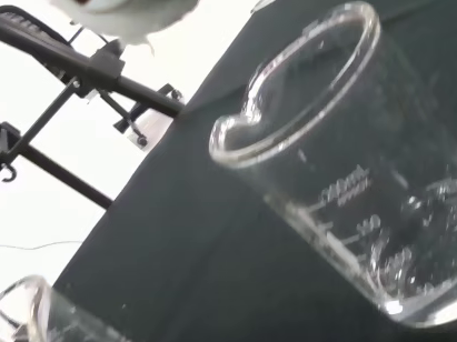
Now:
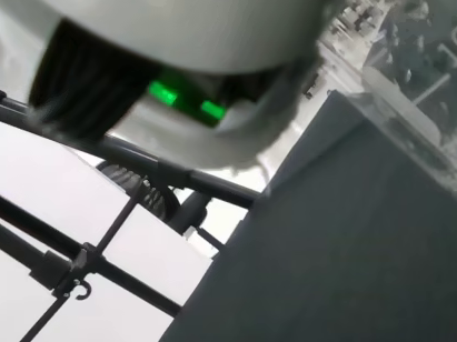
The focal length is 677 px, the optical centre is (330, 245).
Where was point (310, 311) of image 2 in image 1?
[229, 236]
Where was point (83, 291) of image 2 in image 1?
[9, 174]
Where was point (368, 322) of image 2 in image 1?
[272, 255]
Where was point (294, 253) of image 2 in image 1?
[216, 180]
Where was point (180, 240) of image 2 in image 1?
[83, 106]
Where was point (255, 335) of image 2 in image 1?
[182, 247]
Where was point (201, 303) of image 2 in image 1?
[130, 206]
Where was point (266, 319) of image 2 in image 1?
[191, 234]
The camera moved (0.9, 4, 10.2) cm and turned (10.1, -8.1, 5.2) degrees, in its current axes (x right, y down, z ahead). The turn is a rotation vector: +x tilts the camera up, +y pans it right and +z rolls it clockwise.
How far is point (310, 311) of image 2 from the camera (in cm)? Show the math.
Same point in image 1: (229, 236)
Lens distortion: small
Corrected for the turn = (229, 236) rotated by (-10.1, 8.1, -5.2) degrees = (330, 361)
Shift in y = 361 − 311 = 50 px
Pixels from centre = 361 − 245 = 116 px
Depth = (focal length × move down − pixels from centre × move ahead) / shift = (677 × 4 − 116 × 10.2) / 50 = (2708 − 1183.2) / 50 = 1524.8 / 50 = 30.5 cm
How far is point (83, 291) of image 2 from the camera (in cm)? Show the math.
Same point in image 1: (9, 174)
Lens distortion: too large to triangulate
Estimated depth ≈ 71.1 cm
